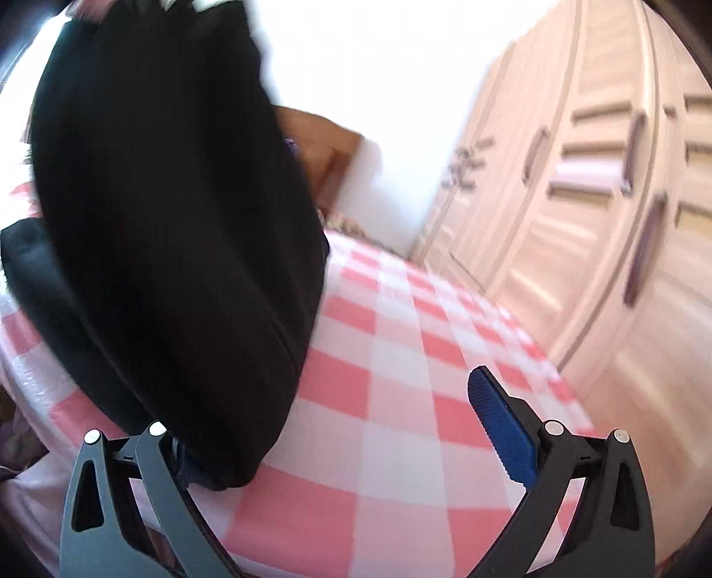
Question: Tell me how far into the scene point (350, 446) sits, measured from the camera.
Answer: 0.161 meters

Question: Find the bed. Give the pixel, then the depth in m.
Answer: (401, 356), 0.283 meters

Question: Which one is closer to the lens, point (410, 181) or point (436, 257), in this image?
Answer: Point (436, 257)

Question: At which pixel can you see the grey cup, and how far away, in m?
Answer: I can't tell, because I don't see any grey cup.

